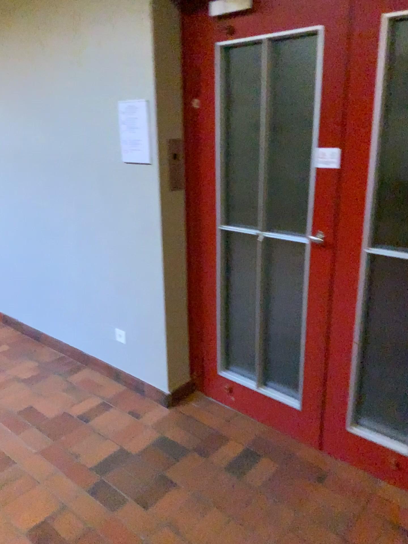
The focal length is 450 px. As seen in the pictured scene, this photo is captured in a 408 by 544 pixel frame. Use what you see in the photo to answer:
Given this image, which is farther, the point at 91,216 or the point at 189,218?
the point at 91,216

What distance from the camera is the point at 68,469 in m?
2.18

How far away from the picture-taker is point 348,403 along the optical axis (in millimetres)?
2125

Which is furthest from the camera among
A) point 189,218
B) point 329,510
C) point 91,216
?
point 91,216

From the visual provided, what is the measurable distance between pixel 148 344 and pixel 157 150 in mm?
1113

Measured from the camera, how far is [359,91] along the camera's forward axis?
1.74m

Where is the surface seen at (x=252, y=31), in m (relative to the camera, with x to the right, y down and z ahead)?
(0.22, -1.04, 2.00)

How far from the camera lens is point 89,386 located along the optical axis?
2.87 m

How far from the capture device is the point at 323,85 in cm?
183

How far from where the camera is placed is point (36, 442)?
2.38 meters

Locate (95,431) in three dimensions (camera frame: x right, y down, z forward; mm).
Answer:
(-581, 893, 2443)

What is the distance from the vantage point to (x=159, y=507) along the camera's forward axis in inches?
77.0

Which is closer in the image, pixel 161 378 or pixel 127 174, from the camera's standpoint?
pixel 127 174

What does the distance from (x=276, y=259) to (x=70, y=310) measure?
6.17ft

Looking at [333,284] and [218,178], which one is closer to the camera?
[333,284]

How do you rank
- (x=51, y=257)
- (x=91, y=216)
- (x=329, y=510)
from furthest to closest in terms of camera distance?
(x=51, y=257)
(x=91, y=216)
(x=329, y=510)

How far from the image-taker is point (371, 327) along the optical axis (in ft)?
6.78

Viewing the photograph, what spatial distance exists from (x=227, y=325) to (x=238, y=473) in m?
1.23

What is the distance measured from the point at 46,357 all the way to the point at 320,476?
2.04 m

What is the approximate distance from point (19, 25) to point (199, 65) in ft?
4.30

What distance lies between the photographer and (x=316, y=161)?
1.92 meters

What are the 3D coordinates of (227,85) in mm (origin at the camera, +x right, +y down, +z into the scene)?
(160, -1195, 2986)

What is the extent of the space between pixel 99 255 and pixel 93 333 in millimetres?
589
